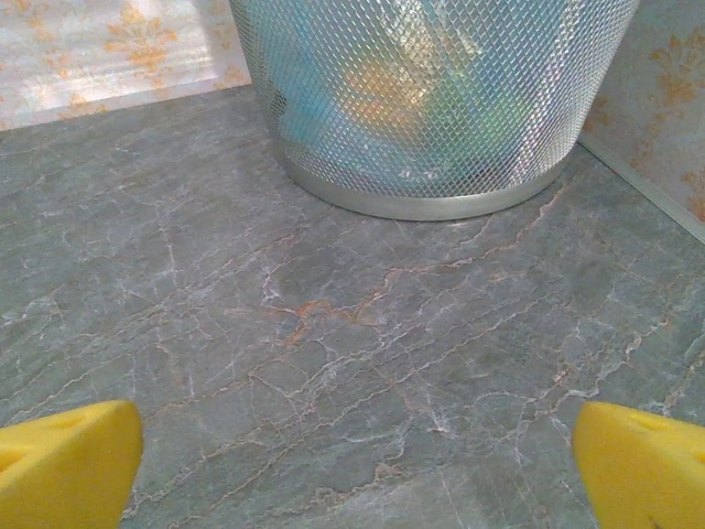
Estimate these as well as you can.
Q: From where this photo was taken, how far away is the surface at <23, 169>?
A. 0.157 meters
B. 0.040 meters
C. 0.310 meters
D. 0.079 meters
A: C. 0.310 meters
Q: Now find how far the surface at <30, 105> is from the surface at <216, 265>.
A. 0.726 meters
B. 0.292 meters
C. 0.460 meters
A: B. 0.292 meters
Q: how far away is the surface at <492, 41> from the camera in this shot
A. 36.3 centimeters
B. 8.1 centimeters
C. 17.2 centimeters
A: C. 17.2 centimeters
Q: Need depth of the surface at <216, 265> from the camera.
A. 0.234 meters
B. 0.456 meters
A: A. 0.234 meters
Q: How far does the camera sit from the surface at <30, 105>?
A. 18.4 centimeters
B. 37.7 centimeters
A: B. 37.7 centimeters
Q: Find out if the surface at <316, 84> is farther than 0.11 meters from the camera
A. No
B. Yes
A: B. Yes
